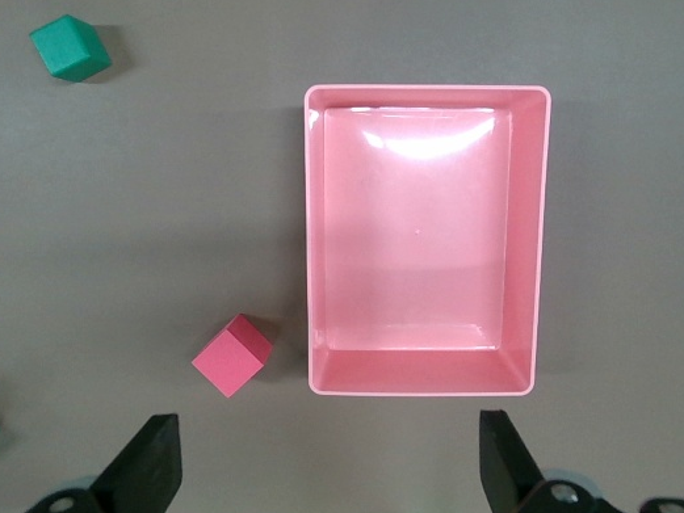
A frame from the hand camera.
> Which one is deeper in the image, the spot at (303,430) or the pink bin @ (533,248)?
spot at (303,430)
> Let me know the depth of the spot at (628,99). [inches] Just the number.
22.0
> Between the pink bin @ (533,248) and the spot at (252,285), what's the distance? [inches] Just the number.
13.0
